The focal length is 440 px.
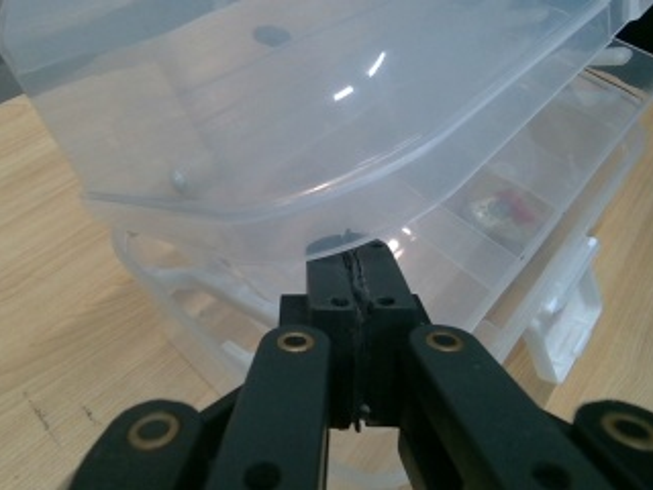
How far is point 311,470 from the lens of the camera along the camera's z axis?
0.158 feet

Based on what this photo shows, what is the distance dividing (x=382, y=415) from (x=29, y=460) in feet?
0.811

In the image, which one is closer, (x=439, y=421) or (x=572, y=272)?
(x=439, y=421)

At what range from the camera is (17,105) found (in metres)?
0.393

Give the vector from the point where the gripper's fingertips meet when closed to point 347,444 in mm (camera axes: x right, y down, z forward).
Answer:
(10, 111, 150)

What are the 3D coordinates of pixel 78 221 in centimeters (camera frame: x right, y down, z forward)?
(-19.1, -1.8, 32.8)

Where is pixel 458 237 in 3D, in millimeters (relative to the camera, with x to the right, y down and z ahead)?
(102, -6, 353)

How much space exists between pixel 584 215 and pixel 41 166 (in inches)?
15.90

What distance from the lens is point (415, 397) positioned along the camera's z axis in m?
0.075

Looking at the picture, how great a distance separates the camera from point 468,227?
358 millimetres

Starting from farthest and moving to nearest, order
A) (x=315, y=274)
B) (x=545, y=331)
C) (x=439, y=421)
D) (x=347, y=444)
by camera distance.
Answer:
(x=347, y=444)
(x=545, y=331)
(x=315, y=274)
(x=439, y=421)

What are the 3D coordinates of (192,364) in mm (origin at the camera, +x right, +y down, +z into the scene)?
(-86, 76, 278)

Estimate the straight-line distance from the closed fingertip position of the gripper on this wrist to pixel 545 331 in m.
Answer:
0.172

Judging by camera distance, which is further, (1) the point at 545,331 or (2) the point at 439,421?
(1) the point at 545,331

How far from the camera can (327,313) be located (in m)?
0.082

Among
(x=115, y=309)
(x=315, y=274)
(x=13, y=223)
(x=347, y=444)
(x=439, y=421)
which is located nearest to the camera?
(x=439, y=421)

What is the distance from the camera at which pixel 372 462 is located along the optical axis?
0.856 feet

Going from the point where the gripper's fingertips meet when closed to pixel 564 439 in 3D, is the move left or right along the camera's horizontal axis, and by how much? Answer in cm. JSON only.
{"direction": "right", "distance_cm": 2.6}

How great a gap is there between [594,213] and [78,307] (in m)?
0.329

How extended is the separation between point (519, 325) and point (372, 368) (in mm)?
161

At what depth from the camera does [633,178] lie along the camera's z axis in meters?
0.442

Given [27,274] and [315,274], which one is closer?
[315,274]

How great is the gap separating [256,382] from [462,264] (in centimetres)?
29.9

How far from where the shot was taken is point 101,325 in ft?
0.929

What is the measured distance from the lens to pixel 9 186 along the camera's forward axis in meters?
0.337

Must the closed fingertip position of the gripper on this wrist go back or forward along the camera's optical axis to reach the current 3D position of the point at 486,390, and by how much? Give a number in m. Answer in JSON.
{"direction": "back", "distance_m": 0.051}

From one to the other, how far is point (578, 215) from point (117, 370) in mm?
301
